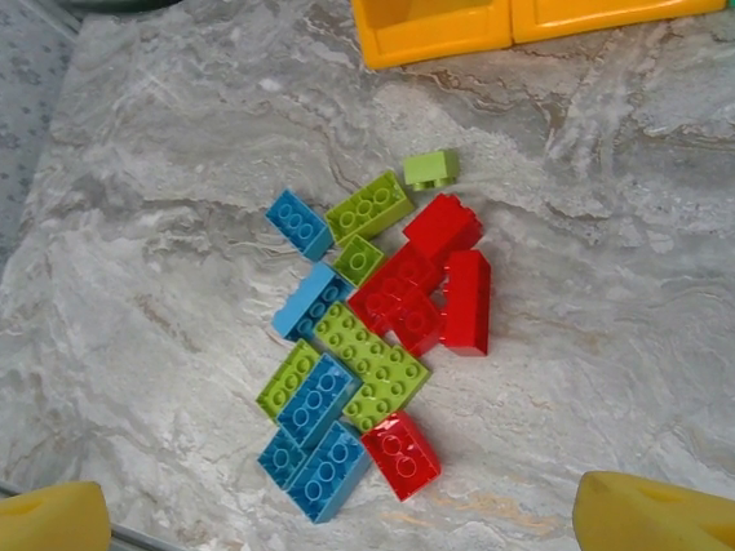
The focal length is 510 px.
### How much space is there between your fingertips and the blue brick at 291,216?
35.2cm

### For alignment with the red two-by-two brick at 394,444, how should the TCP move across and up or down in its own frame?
Right by 3.8cm / down by 14.6cm

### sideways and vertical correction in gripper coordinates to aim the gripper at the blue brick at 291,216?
Left by 3.7cm / down by 3.7cm

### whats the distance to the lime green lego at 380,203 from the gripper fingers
31.0cm

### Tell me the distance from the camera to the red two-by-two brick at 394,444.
32.7cm

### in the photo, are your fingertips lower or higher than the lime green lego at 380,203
Lower

